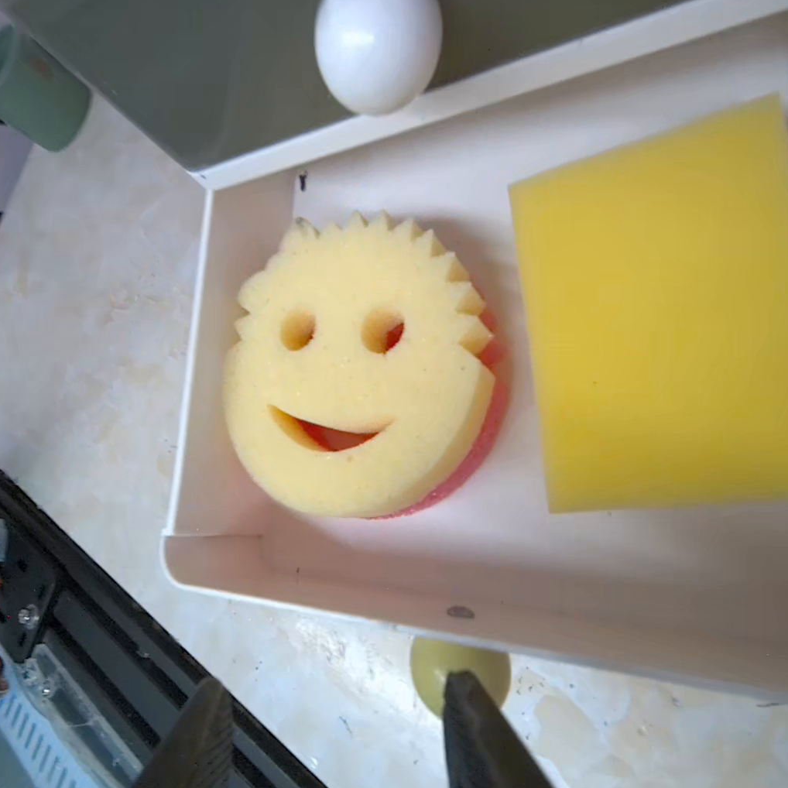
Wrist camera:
[request] from the fingertips, is the sponge seen at [700, 393] under 50 mm away
A) Yes
B) No
[reply] B
[request] Estimate how much forward motion is left before the fingertips draw even with the smiley-faced scrubber.
A) 176 mm
B) 50 mm
C) 94 mm
[reply] C
[request] Is the smiley-faced scrubber left or right of the gripper, and by how much (mm)?
[reply] Right 8 mm.
[request] Based on the wrist camera, what up or down move of the end effector aligns it with the smiley-faced scrubber (mm)?
[reply] Up 15 mm.
